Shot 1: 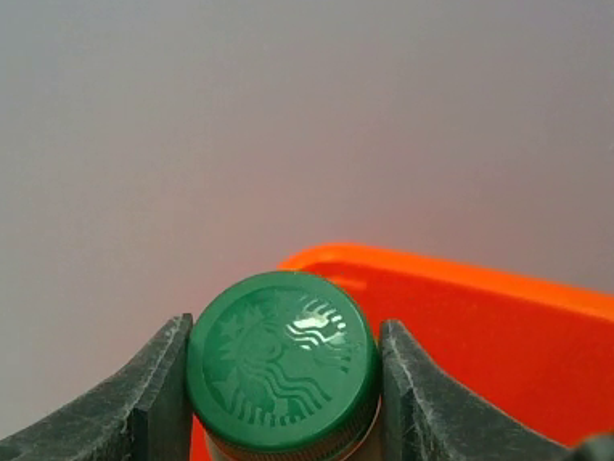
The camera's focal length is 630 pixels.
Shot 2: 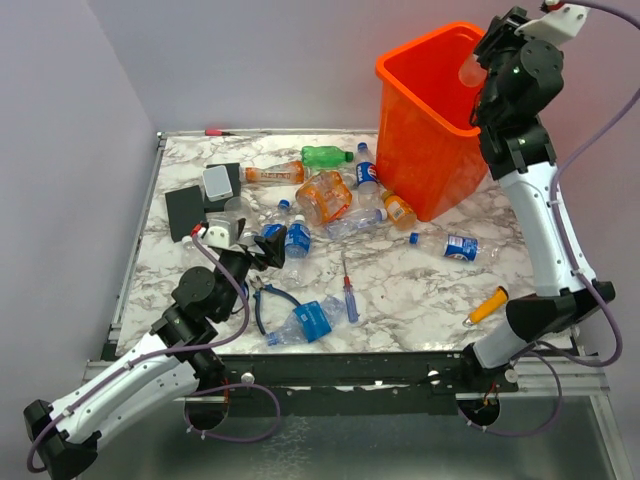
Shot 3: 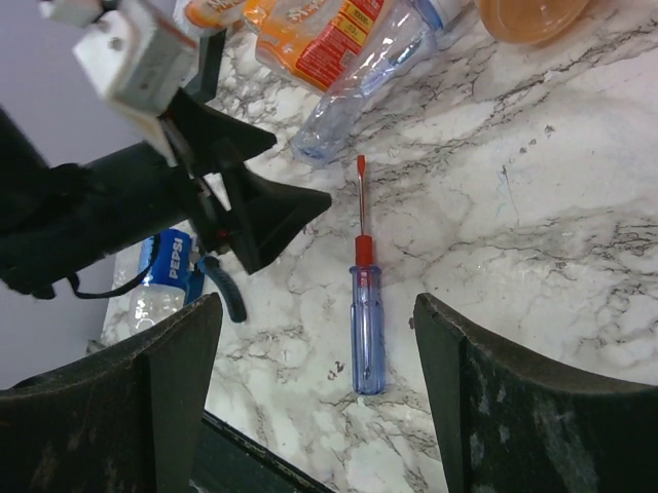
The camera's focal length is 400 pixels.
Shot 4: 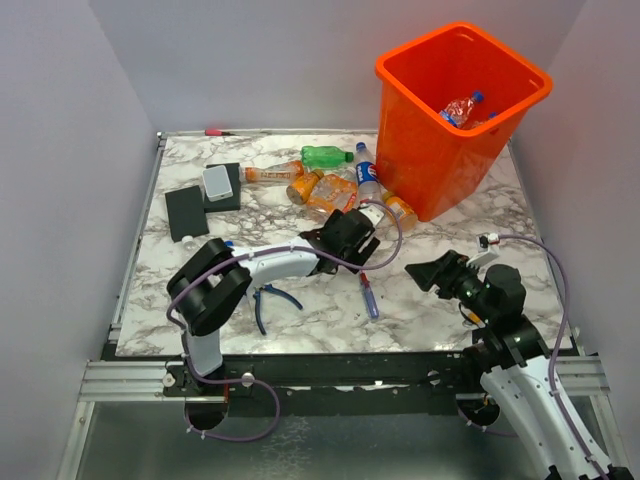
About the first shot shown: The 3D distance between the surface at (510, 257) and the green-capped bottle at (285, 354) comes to 495 mm.
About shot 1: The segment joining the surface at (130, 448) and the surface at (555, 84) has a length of 508 mm.
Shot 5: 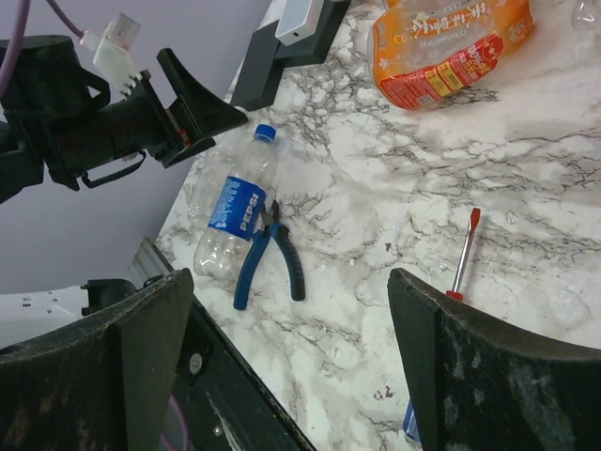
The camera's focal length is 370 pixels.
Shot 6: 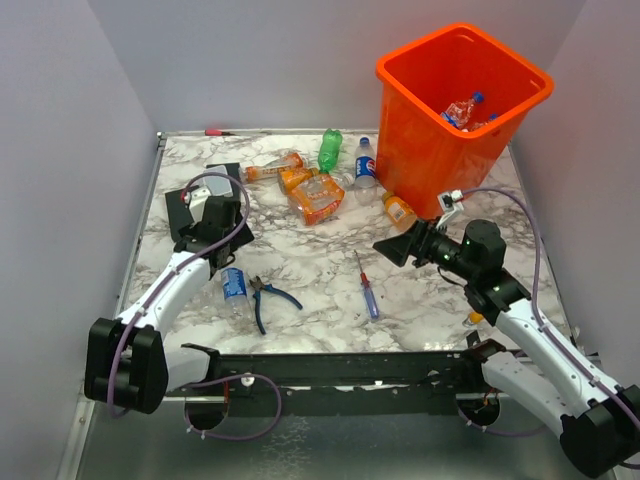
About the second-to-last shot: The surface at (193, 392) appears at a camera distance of 514 mm.
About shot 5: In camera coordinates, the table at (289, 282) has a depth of 454 mm.
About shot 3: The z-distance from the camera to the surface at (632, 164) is 216 mm.
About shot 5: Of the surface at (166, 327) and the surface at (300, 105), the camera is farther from the surface at (300, 105).
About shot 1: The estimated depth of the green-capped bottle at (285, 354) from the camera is 125 mm.
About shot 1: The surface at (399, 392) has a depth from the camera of 108 mm.
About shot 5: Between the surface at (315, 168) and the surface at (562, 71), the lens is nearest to the surface at (562, 71).
